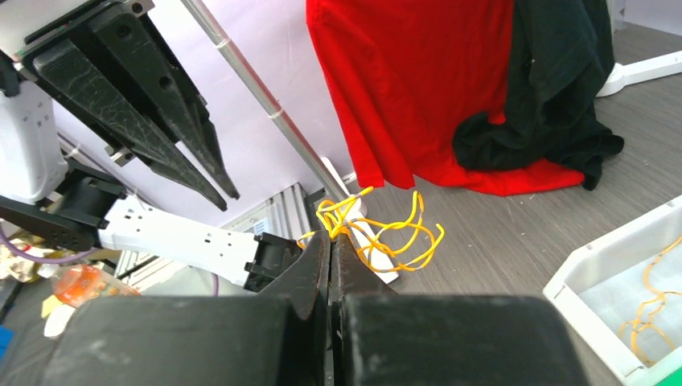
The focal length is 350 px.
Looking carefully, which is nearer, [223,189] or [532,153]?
[223,189]

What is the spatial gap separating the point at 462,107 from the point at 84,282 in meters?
0.79

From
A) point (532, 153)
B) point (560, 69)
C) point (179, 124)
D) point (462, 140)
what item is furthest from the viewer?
point (462, 140)

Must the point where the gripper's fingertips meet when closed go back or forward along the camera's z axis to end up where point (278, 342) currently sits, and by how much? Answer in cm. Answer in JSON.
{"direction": "back", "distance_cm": 11.1}

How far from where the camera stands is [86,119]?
0.21m

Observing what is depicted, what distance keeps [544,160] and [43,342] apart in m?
3.08

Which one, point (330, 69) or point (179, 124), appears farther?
point (330, 69)

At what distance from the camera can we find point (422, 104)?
0.51 meters

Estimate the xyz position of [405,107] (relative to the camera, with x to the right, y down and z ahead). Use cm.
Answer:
(9.6, -12.5, 48.3)

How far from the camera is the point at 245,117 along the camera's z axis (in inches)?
27.47

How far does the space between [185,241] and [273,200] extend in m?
0.37

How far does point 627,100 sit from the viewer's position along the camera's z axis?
0.55 m

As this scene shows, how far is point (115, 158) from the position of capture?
25.0 cm

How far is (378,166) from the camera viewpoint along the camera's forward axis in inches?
18.40

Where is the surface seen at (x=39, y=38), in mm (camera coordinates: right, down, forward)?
(-151, -81, 174)

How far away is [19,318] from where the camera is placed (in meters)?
2.70

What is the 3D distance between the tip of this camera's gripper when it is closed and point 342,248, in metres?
0.03

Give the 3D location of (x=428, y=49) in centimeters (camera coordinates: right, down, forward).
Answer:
(12.2, -19.8, 46.3)

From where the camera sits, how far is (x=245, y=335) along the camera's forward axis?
0.107 feet

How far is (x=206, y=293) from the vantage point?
2.378 feet

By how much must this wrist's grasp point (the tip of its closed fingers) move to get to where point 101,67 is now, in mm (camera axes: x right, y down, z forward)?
(-128, -90, 42)

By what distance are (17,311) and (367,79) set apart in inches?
146.49

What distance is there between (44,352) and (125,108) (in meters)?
2.88

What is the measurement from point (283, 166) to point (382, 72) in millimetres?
409

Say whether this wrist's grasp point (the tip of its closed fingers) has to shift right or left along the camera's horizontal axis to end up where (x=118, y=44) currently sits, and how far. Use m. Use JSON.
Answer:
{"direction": "left", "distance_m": 0.114}

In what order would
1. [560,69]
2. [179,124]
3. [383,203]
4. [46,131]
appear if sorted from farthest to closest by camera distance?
[383,203] > [46,131] > [560,69] > [179,124]
